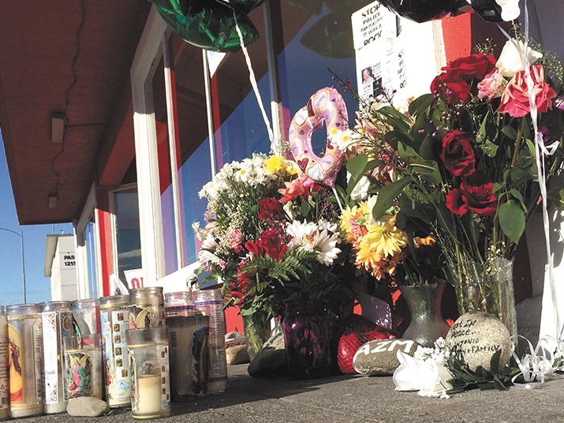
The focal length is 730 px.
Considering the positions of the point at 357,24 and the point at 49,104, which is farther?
the point at 49,104

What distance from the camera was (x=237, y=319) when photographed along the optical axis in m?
4.57

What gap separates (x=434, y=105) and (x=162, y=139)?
179 inches

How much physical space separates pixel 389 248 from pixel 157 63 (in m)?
4.32

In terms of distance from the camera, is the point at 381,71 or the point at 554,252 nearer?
the point at 554,252

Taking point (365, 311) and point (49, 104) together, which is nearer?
point (365, 311)

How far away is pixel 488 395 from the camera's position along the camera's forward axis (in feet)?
5.08

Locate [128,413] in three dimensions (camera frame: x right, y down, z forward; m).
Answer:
(-0.37, 0.48, 1.75)

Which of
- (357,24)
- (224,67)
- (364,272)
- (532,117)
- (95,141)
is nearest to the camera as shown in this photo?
(532,117)

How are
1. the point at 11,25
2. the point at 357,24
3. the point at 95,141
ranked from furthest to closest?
the point at 95,141 > the point at 11,25 > the point at 357,24

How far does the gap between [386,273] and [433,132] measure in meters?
0.58

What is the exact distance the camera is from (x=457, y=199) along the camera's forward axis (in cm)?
176

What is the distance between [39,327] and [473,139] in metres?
1.18

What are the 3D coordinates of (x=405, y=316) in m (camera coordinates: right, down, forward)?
(0.43, 0.36, 2.51)

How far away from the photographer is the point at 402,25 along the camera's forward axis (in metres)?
2.60

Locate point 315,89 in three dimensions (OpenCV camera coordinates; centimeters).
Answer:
(15, -56, 333)

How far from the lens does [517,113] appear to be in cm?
169

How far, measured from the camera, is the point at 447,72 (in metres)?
1.82

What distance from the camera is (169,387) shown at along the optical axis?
1.66 metres

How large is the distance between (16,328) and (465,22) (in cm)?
164

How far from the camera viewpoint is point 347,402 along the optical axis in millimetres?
1648

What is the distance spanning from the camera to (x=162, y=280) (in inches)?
241

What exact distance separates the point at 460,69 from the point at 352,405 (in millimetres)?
865
